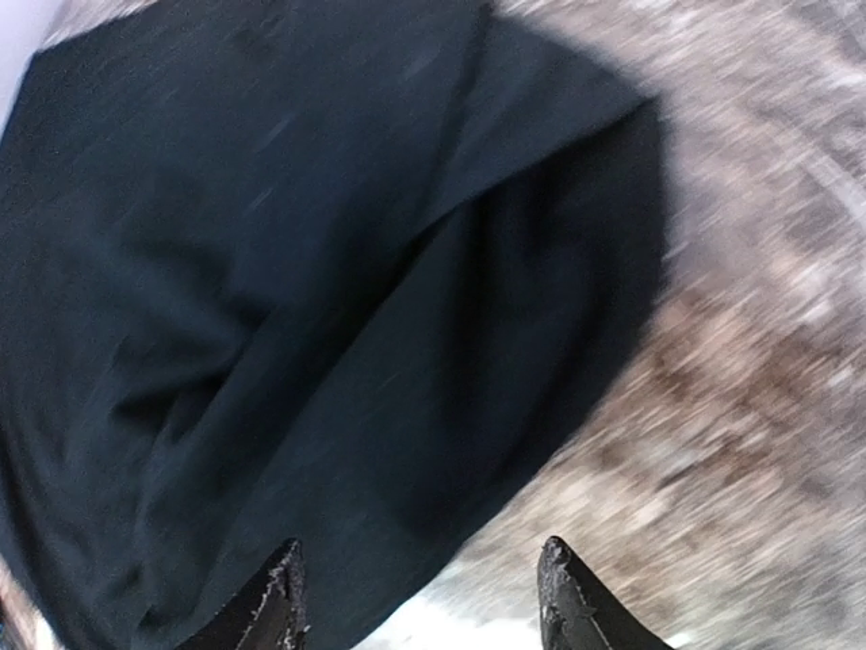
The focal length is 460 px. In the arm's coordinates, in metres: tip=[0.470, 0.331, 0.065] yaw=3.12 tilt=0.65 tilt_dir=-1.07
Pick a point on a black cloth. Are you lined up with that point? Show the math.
Black cloth: pixel (449, 197)
Spot straight below the gripper: (473, 510)
Error right in the picture ≈ -0.001 m
Error up in the picture ≈ 0.092 m
Picture right, in the arm's axes = (cos(yaw), sin(yaw)) = (cos(3.12), sin(3.12)) = (-1.000, 0.022)
Picture up, in the arm's axes = (-sin(yaw), cos(yaw)) = (-0.022, -1.000)
Move = error right × picture right + error up × picture up = -0.001 × (-1.000, 0.022) + 0.092 × (-0.022, -1.000) = (-0.001, -0.092) m
Target = tip + move = (0.470, 0.331) + (-0.001, -0.092) = (0.469, 0.239) m
Distance to move = √((-0.001)² + (-0.092)²) = 0.092 m
Lined up (within 0.02 m)? 0.092 ≥ 0.02, so no
